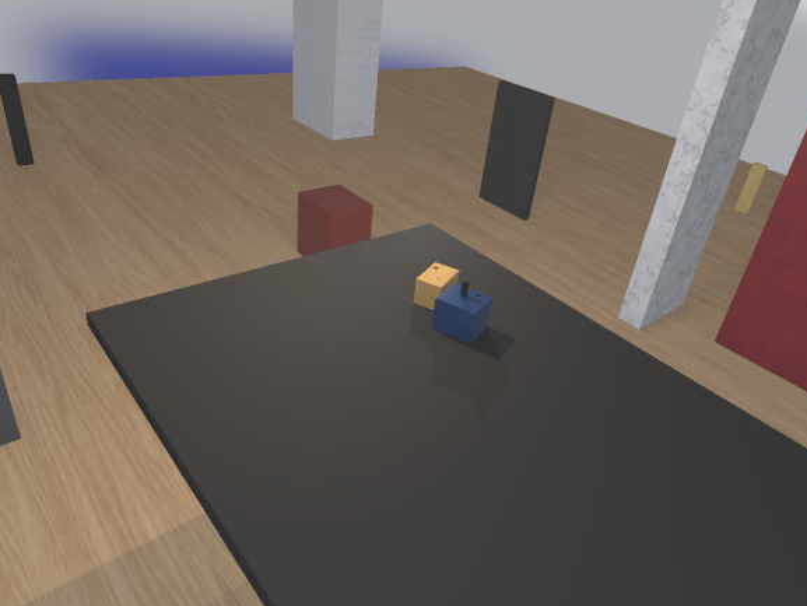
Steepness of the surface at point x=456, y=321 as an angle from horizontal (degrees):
90 degrees
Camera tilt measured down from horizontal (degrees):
33 degrees
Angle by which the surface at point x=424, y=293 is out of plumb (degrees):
0 degrees
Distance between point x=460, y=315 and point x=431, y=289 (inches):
4 in
